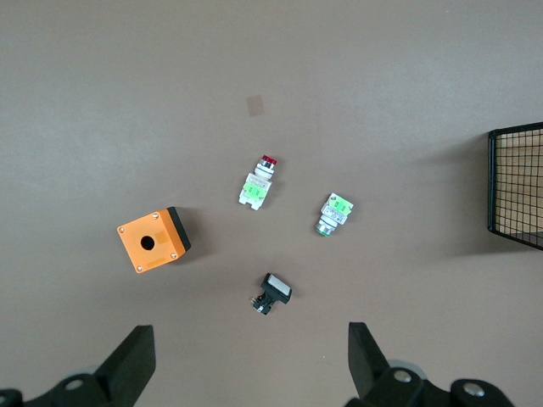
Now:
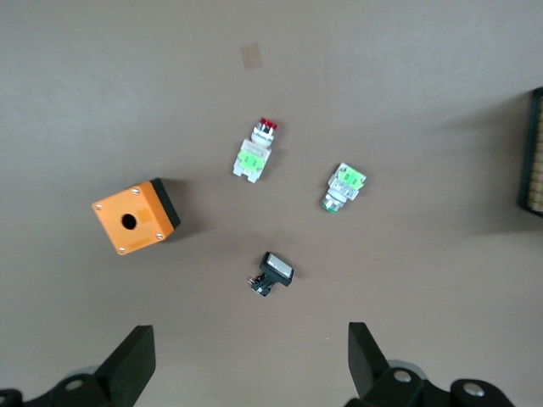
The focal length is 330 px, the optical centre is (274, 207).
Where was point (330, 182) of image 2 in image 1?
[322, 209]
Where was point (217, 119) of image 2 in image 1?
[226, 156]
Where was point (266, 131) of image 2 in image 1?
[268, 166]
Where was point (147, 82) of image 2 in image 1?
[168, 126]
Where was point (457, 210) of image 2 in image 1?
[435, 234]
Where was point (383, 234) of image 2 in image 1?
[370, 256]
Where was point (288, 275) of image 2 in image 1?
[286, 294]
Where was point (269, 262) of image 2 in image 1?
[269, 281]
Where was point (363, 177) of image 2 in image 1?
[351, 205]
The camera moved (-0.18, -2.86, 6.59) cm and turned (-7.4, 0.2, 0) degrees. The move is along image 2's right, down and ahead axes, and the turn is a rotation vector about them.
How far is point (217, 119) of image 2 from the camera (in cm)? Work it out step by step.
Same point in image 1: (226, 156)
Lens distortion: small
With the camera's turn undone = (226, 156) rotated by (7.4, -0.2, 0) degrees = (223, 111)
Shift in y = 111 - 119 = -8 px, too small to triangulate
Estimated depth ≈ 44.0 cm
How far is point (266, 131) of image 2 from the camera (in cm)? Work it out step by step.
Same point in image 1: (268, 166)
Lens distortion: small
With the camera's turn undone = (268, 166) rotated by (7.4, -0.2, 0) degrees = (267, 122)
Shift in y = 122 - 131 = -9 px, too small to triangulate
Estimated depth ≈ 41.8 cm
